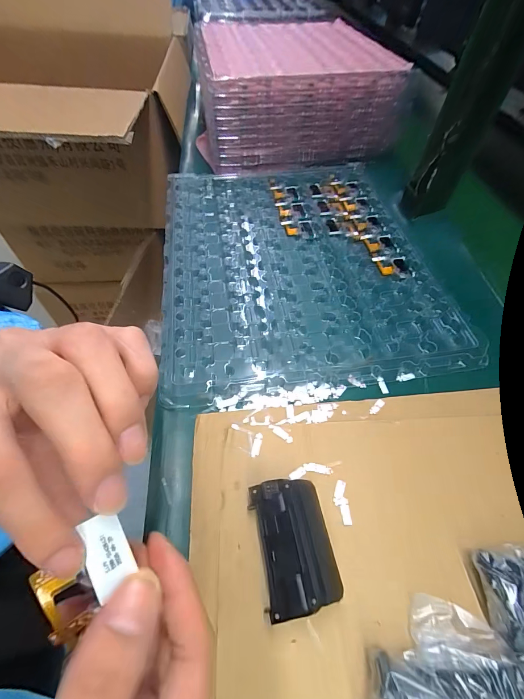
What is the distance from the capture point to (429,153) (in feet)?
1.25

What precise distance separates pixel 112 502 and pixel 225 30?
0.81 m

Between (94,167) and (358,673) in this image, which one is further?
(94,167)

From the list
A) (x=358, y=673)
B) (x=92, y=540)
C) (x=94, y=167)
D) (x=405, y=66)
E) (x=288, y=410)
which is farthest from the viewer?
(x=94, y=167)

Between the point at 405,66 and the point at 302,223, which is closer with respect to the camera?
the point at 302,223

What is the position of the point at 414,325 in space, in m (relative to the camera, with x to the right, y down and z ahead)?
(0.155, -0.024, 0.324)

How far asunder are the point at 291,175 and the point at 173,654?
1.775ft

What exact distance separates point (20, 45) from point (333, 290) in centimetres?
103.8

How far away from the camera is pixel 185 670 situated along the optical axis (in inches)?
4.87

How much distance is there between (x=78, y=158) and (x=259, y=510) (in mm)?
700

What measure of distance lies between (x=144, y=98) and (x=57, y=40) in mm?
496

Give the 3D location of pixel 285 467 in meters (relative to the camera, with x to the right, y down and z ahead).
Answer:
(0.018, 0.089, 0.238)

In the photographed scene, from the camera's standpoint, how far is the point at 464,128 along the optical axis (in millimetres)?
346

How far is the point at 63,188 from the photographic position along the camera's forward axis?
64.1cm

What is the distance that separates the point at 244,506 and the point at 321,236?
32.8 centimetres

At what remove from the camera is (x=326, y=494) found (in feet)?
0.74

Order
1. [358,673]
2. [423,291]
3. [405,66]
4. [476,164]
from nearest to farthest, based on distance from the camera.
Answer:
[358,673] < [423,291] < [405,66] < [476,164]

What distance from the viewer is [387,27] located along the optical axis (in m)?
1.48

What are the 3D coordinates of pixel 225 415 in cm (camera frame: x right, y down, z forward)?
(-3.0, 5.6, 26.7)

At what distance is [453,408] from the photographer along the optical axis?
10.44 inches

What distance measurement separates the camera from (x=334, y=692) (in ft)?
0.56

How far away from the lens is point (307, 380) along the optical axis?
287 mm

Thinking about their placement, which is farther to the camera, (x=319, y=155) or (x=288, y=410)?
(x=319, y=155)
